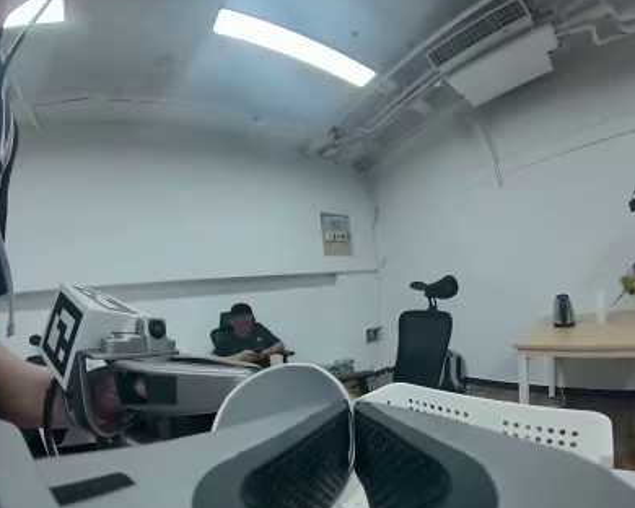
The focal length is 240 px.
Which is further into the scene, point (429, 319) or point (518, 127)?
Point (518, 127)
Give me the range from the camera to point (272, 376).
Roughly 13 centimetres
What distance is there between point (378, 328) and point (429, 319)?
Roughly 228 centimetres
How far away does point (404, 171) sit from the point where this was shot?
Roughly 316 centimetres
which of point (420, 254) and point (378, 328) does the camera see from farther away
Point (378, 328)
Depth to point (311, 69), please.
Roughly 216 centimetres
